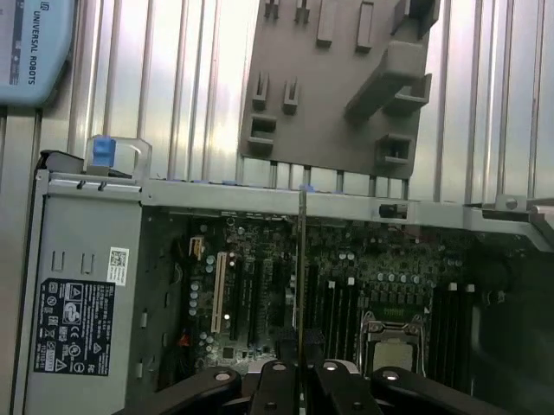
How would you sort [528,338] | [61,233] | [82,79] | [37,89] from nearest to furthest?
1. [61,233]
2. [528,338]
3. [37,89]
4. [82,79]

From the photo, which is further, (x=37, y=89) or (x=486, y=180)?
(x=486, y=180)

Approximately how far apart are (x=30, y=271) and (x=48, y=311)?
30 mm

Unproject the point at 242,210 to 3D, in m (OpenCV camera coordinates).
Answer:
(-0.022, -0.001, 0.233)

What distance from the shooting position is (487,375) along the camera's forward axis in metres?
0.360

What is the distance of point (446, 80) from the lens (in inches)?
16.40

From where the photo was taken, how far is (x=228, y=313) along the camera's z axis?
37.8cm

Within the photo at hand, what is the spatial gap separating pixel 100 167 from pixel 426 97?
328mm

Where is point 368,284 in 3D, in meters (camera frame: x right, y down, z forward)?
(0.105, 0.081, 0.386)

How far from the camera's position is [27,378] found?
0.751 ft

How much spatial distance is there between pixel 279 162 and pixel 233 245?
0.364 ft

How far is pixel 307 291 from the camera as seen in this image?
38.1 centimetres

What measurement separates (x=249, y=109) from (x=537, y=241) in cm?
30.5

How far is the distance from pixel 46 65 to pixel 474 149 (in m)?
0.499

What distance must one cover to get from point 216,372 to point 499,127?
0.454 metres

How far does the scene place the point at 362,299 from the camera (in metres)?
0.386

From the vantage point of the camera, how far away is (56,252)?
23.2 centimetres

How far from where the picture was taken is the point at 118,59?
0.401 m

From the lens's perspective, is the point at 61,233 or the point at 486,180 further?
the point at 486,180

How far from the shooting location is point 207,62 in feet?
1.332

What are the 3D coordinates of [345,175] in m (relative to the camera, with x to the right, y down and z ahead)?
(0.083, -0.044, 0.408)

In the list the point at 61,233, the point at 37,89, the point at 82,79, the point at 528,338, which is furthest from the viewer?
the point at 82,79

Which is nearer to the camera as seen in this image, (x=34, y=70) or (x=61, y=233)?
(x=61, y=233)
